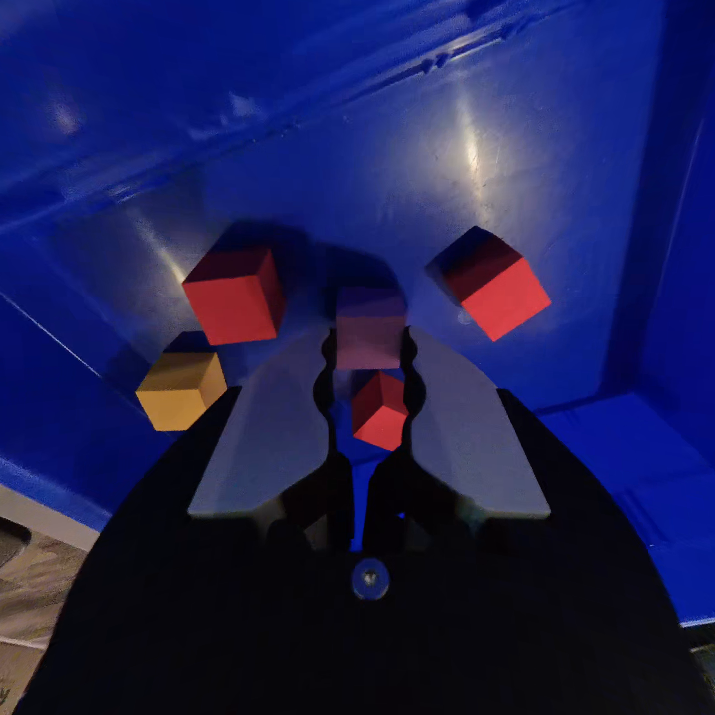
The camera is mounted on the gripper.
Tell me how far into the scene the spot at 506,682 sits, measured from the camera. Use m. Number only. 0.04
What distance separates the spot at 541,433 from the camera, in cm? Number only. 8
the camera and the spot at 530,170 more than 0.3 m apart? no
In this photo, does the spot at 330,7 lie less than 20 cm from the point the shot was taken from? yes
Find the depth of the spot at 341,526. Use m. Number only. 0.18
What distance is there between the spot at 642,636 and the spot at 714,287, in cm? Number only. 14
